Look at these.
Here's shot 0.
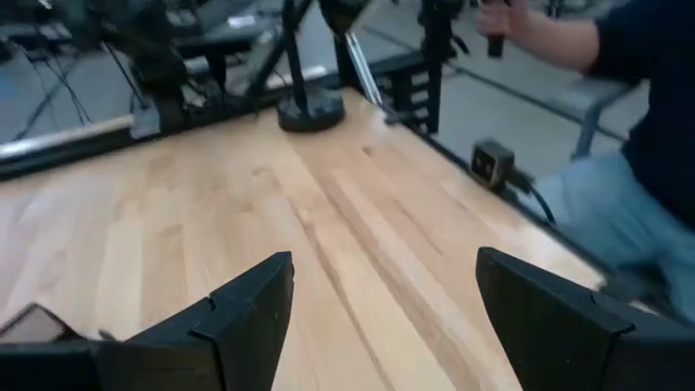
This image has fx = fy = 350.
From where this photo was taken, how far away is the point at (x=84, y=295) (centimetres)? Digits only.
38
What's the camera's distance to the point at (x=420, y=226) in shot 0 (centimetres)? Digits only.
41
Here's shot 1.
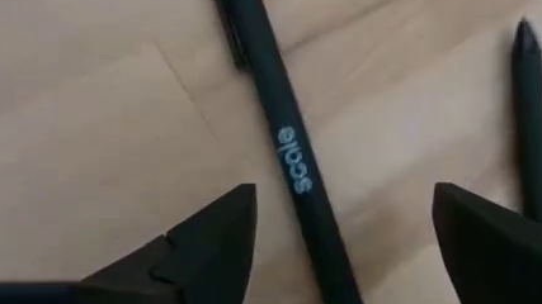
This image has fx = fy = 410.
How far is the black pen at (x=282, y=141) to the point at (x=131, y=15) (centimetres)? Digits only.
6
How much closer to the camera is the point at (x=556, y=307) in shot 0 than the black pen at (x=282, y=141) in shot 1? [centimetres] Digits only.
5
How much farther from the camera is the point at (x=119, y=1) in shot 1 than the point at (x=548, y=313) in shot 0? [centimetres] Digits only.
6
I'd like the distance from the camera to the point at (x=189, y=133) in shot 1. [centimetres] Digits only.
12
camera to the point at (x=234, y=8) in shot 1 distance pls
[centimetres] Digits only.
13
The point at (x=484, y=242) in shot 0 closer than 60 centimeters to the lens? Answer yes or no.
yes
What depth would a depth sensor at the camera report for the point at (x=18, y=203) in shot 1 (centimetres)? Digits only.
11
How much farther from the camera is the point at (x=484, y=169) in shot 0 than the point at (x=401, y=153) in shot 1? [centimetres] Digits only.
30
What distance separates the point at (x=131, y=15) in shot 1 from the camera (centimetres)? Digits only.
13
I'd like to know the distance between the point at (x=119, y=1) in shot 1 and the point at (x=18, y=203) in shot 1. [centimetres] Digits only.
6
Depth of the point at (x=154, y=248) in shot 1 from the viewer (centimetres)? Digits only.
7
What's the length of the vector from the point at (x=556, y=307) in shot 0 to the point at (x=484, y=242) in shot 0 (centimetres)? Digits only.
32
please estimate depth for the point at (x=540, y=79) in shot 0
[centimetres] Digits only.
254
